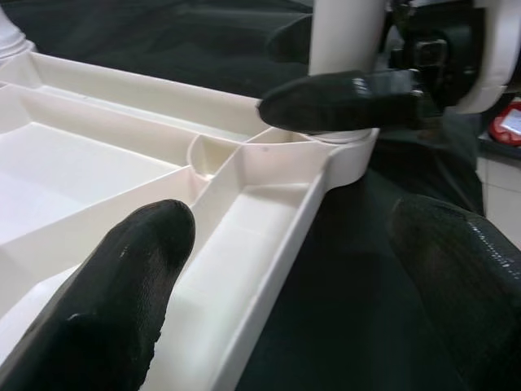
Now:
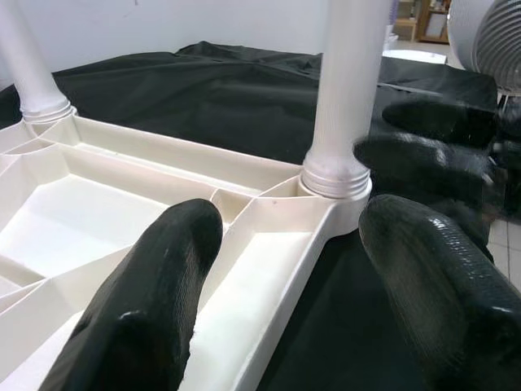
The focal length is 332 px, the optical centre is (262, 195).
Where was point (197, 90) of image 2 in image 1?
[162, 17]
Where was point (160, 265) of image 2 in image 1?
on the gripper
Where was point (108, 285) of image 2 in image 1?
on the gripper
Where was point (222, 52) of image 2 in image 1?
out of view
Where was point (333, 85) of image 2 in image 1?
out of view
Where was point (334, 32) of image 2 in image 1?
out of view
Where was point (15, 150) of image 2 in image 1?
out of view
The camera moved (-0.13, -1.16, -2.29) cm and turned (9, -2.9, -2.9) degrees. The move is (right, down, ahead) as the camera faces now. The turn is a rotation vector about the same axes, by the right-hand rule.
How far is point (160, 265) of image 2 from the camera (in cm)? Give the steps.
Match in image 1: it moves with the camera, so can't triangulate
Depth ≈ 6.4 cm
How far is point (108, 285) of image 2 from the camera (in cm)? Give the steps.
Match in image 1: it moves with the camera, so can't triangulate
Depth ≈ 6.3 cm
